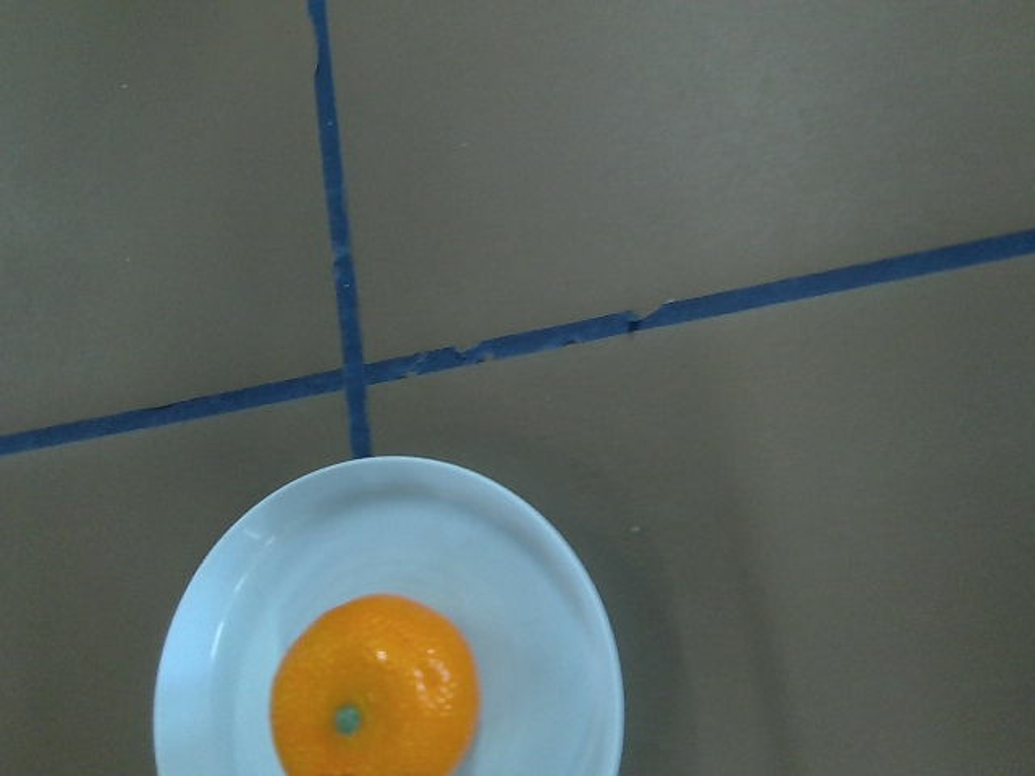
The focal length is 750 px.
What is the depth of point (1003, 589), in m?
0.276
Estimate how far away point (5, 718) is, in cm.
33.4
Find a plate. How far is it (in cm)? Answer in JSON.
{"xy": [422, 529], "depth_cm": 31.3}
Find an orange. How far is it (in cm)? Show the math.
Pixel: (375, 687)
Edges: (274, 684), (477, 684)
Size in pixels = 477 − 274 = 203 px
Actual size ≈ 7.2 cm
Distance = focal length × actual size ÷ size in pixels = 750 × 7.2 ÷ 203 = 26.6 cm
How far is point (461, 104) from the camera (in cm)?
35.9
